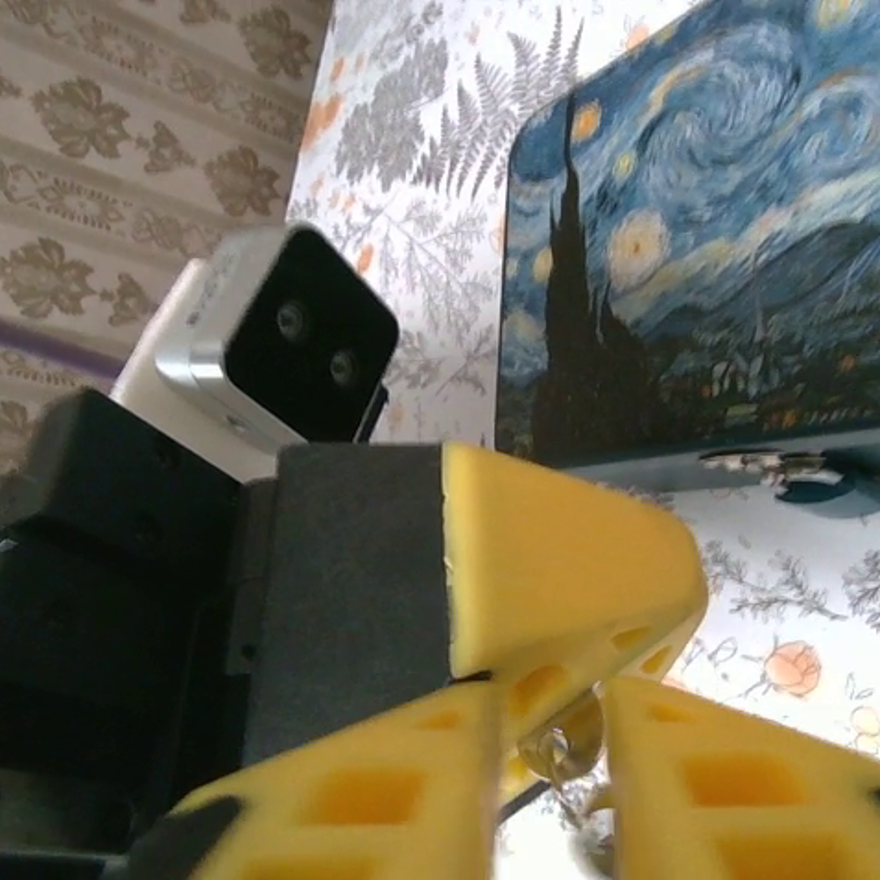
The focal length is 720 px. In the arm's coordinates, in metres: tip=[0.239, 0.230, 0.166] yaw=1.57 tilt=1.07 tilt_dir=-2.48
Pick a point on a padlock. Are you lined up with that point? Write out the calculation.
Padlock: pixel (838, 484)
Spot straight below the gripper: (562, 710)
Error right in the picture ~ -0.016 m (measured in the arm's xy plane; from this camera angle, the point appears right of the landing spot)
Error up in the picture ~ 0.054 m
Picture right, in the arm's axes = (cos(yaw), sin(yaw)) = (cos(1.57), sin(1.57)) = (0.001, 1.000)
Picture up, in the arm's axes = (-sin(yaw), cos(yaw)) = (-1.000, 0.001)
Move = error right * picture right + error up * picture up = -0.016 * (0.001, 1.000) + 0.054 * (-1.000, 0.001) = (-0.054, -0.016) m
Goal = tip + move = (0.239, 0.230) + (-0.054, -0.016) = (0.185, 0.214) m
Length of the move = sqrt((-0.054)**2 + (-0.016)**2) = 0.056 m
Lined up (within 0.02 m)? 0.056 >= 0.02, so no
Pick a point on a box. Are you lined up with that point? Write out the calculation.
Box: pixel (816, 216)
Spot straight below the gripper: (562, 710)
Error right in the picture ~ 0.012 m
Error up in the picture ~ 0.103 m
Picture right, in the arm's axes = (cos(yaw), sin(yaw)) = (cos(1.57), sin(1.57)) = (0.001, 1.000)
Picture up, in the arm's axes = (-sin(yaw), cos(yaw)) = (-1.000, 0.001)
Move = error right * picture right + error up * picture up = 0.012 * (0.001, 1.000) + 0.103 * (-1.000, 0.001) = (-0.103, 0.012) m
Goal = tip + move = (0.239, 0.230) + (-0.103, 0.012) = (0.136, 0.242) m
Length of the move = sqrt((-0.103)**2 + 0.012**2) = 0.104 m
Lined up (within 0.02 m)? 0.104 >= 0.02, so no
